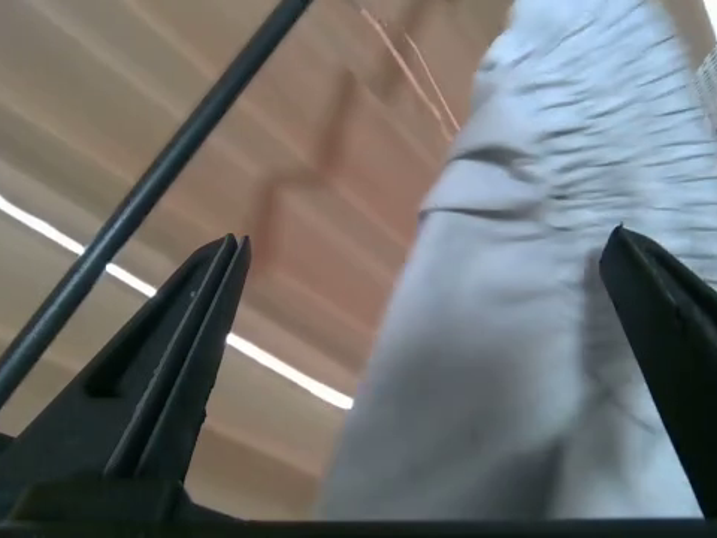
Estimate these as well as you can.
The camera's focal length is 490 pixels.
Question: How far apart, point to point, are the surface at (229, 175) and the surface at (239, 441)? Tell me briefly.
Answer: 14.5 in

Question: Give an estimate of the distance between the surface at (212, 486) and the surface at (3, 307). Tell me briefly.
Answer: They're about 13.2 in apart.

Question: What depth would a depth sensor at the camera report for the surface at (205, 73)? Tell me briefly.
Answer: Its depth is about 24.3 in.

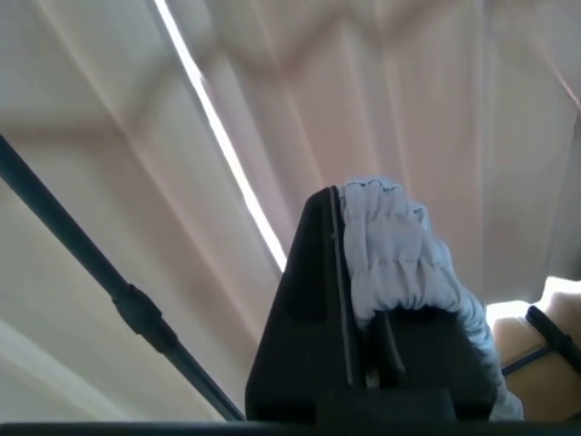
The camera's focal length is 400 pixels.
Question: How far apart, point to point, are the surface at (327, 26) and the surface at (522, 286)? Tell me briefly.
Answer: 35.3 in

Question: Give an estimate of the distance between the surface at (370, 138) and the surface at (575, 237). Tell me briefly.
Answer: They're about 28.7 in apart.

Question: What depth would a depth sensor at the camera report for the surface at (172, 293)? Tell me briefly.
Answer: Its depth is about 26.9 in.

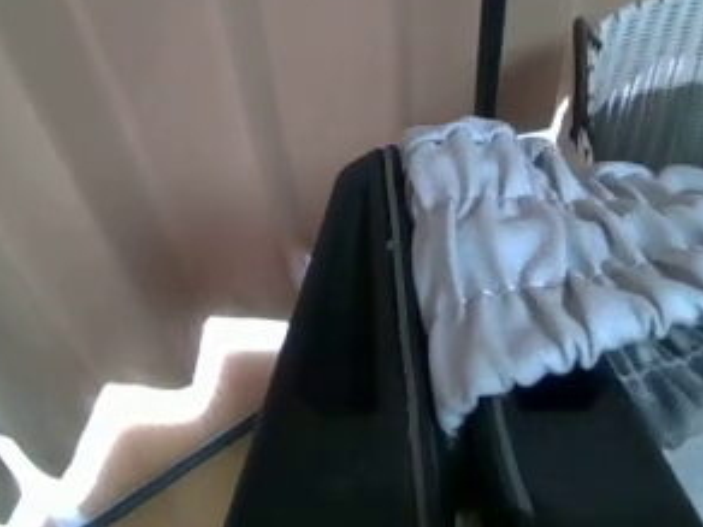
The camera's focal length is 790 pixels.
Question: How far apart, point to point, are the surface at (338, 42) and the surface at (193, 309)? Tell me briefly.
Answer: 15.6 in

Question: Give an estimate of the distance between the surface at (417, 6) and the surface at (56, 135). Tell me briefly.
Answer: They're about 17.2 in apart.

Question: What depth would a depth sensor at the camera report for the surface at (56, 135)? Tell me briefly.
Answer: Its depth is about 28.4 in.

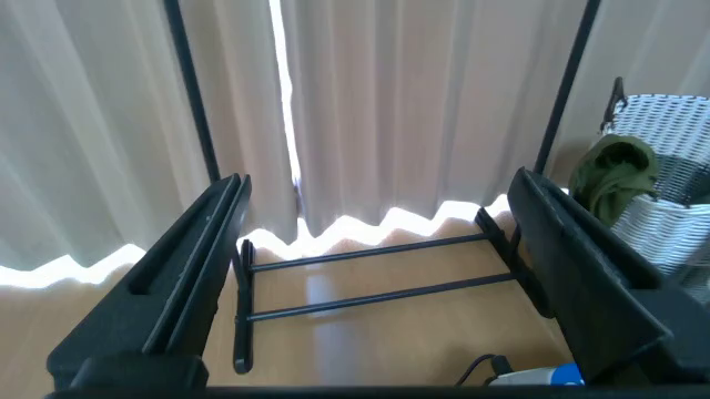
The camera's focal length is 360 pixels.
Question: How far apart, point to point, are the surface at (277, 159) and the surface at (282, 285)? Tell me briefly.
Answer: 13.4 in

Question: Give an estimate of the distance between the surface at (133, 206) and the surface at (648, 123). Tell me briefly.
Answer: They're about 51.4 in apart.

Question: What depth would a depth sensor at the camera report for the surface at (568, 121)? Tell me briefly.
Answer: Its depth is about 41.2 in.

